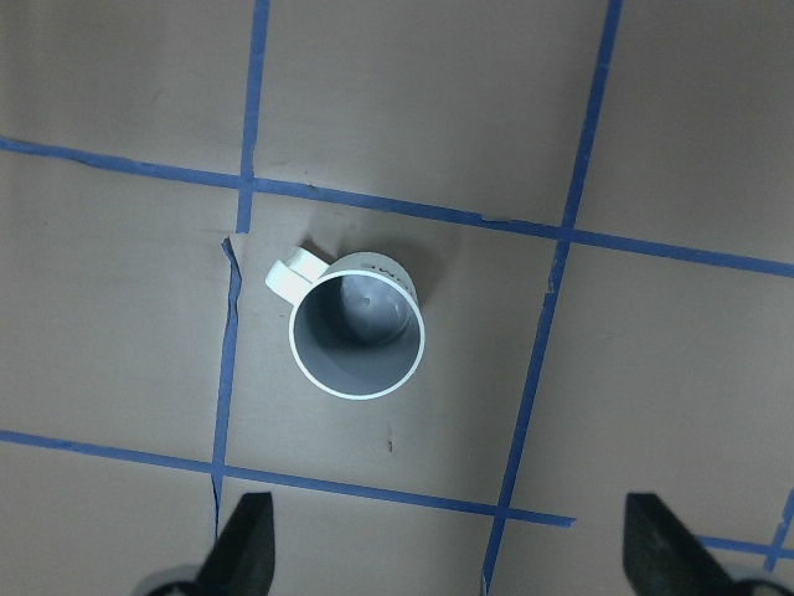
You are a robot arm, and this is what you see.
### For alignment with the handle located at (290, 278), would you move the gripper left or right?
Hmm, left.

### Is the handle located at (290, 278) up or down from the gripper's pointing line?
Go up.

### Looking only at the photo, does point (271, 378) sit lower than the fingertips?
No.

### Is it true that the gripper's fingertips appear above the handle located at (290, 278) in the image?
No.

